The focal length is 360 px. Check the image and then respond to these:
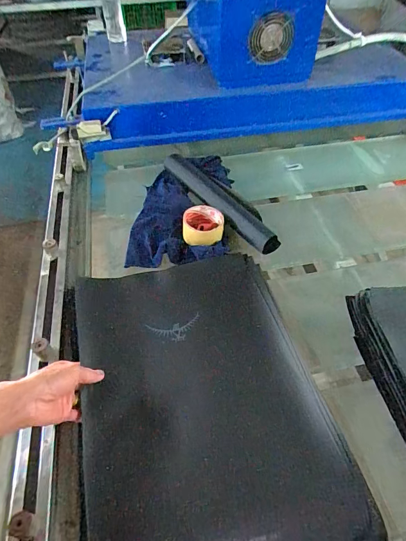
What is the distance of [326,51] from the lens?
0.900 m

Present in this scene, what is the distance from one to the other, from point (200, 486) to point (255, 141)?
0.773m

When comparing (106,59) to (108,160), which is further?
(106,59)

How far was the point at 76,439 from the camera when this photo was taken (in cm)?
48.3

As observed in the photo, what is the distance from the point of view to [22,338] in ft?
4.711

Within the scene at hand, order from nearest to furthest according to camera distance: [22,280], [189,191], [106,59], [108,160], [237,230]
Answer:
[237,230], [189,191], [108,160], [106,59], [22,280]

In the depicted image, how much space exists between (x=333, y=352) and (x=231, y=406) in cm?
18.8

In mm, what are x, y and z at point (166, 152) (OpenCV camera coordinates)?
(-88, -286, 879)

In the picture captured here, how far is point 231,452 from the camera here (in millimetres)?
481

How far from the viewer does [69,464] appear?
468 millimetres

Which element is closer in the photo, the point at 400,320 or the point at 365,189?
the point at 400,320

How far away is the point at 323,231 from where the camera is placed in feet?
2.425

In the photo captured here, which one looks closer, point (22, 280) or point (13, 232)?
point (22, 280)

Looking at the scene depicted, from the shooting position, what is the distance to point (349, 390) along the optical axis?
0.542m

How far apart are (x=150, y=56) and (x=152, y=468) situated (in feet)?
2.955

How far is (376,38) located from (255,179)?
0.455 m

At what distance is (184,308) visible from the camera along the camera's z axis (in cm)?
62.5

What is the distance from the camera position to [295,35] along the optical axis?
0.792 meters

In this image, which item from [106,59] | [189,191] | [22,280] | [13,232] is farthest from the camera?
[13,232]

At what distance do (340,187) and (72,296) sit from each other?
2.097ft

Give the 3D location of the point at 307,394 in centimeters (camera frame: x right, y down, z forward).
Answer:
(14.5, 17.1, 50.3)

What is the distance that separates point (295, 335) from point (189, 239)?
26.9 cm

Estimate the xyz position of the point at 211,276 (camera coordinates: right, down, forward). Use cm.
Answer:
(1.5, 1.1, 66.0)
